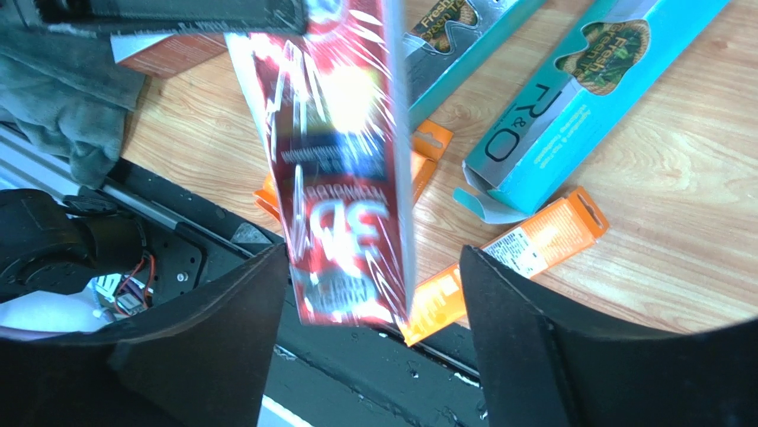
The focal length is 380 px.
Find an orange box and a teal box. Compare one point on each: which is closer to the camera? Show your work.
Orange box: at (564, 229), depth: about 26.3 cm
Teal box: at (630, 36), depth: about 23.0 cm
Compare the depths: 23.0 < 26.3
Closer to the camera: teal box
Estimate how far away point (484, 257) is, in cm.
12.7
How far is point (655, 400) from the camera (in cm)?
5.1
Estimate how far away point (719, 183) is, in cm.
26.0
